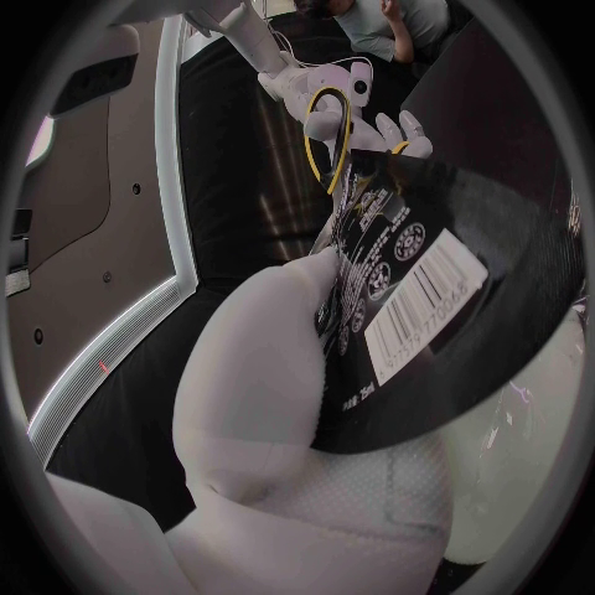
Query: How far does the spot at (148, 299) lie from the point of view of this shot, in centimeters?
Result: 103.0cm
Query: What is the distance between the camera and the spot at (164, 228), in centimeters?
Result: 107.8cm
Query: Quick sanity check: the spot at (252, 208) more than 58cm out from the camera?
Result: Yes
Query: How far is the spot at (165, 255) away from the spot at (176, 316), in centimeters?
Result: 41.7cm
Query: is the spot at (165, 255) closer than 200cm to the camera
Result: Yes
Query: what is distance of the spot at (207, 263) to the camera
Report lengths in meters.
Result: 1.390m
